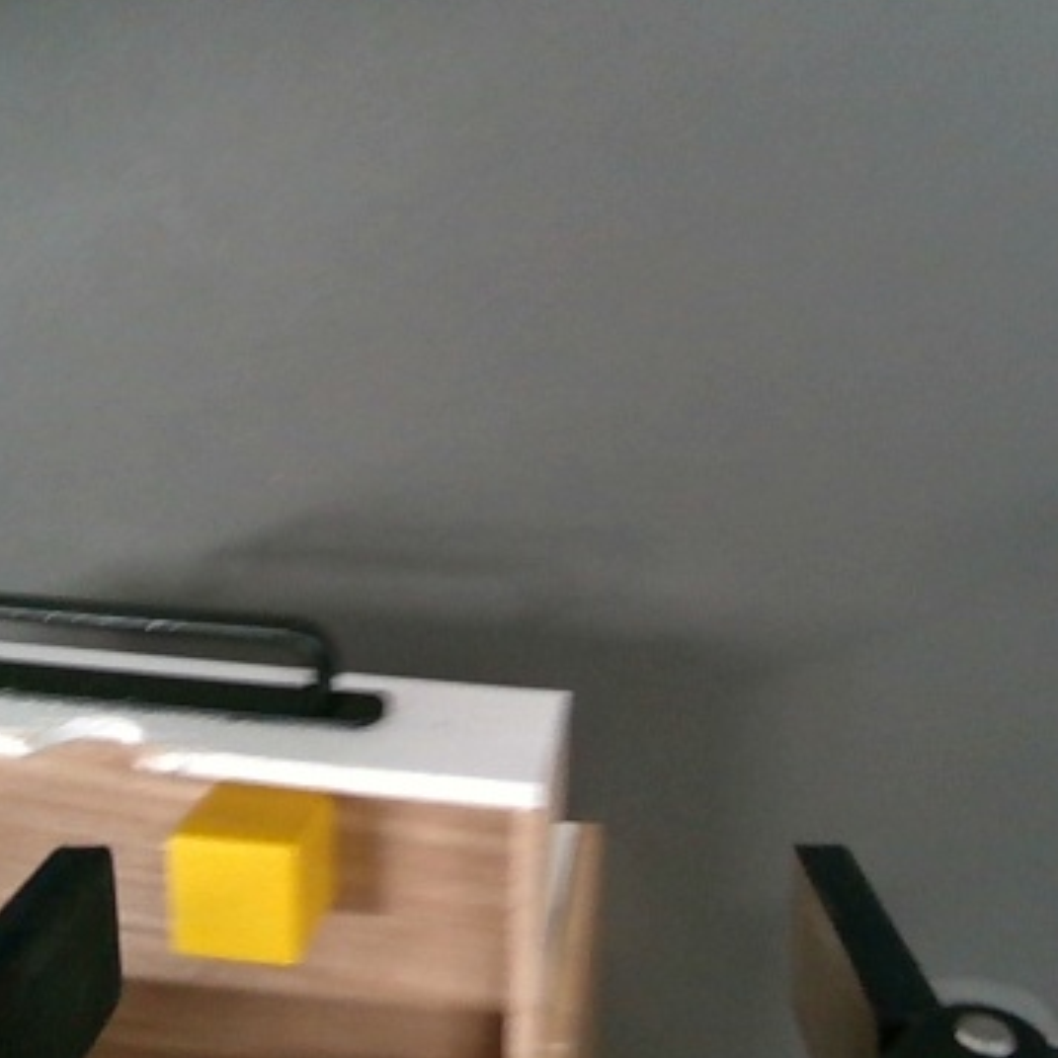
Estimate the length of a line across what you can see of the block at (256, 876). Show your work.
Actual size ≈ 6.8 cm
Edge pixels: (163, 866), (337, 885)
Size in pixels = √((337 - 163)² + (885 - 866)²) = 175 px
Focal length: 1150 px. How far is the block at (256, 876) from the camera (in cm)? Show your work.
Depth = focal length × actual size / size in pixels = 1150 × 6.8 / 175 = 44.7 cm
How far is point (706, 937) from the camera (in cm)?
58.4
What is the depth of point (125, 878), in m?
0.475
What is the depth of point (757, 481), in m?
0.524
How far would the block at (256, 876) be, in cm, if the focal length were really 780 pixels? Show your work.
Depth = focal length × actual size / size in pixels = 780 × 6.8 / 175 = 30.3 cm
